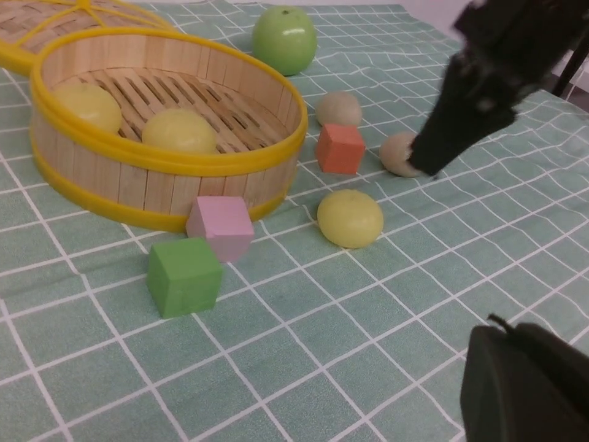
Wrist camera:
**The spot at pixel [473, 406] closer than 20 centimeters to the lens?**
Yep.

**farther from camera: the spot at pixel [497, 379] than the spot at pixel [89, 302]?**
Nope.

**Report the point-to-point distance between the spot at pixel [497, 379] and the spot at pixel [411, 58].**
87.1 centimeters.

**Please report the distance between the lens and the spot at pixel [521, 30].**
33.4 centimeters.

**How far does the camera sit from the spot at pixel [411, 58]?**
90.1 centimeters.

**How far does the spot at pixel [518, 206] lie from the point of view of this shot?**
58.0 centimeters.

